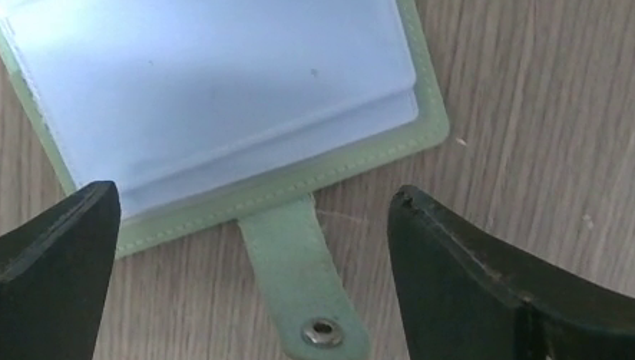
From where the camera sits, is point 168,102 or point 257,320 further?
point 257,320

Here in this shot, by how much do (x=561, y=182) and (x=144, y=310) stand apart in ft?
0.42

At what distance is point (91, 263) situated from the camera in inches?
4.95

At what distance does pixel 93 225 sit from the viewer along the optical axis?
0.415 ft

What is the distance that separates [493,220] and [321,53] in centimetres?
7.5

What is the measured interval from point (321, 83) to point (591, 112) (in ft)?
0.26

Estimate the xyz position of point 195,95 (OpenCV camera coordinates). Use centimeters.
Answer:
(-3.1, -2.1, 15.4)

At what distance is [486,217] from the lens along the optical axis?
0.19 meters

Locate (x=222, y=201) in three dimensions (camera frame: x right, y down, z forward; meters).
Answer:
(-0.026, 0.006, 0.167)

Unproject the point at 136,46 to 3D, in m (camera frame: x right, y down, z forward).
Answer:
(-0.045, -0.033, 0.147)

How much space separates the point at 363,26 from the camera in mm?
152

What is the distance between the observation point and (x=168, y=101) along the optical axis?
0.503ft

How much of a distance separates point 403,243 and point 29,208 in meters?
0.10

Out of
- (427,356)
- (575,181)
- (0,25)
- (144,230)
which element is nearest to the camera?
(427,356)

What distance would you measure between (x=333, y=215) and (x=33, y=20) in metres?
0.10

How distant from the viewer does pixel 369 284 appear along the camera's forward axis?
0.19 meters

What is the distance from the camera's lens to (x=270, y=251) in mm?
177

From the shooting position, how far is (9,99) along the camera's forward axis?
0.16 metres

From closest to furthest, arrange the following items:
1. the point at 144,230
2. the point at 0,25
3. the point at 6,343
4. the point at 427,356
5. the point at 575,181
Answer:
the point at 6,343, the point at 427,356, the point at 0,25, the point at 144,230, the point at 575,181

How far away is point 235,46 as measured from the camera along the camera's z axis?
15.1 cm

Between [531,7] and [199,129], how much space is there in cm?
9.4

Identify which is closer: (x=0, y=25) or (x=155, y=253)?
(x=0, y=25)

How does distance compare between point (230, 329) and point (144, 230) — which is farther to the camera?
point (230, 329)
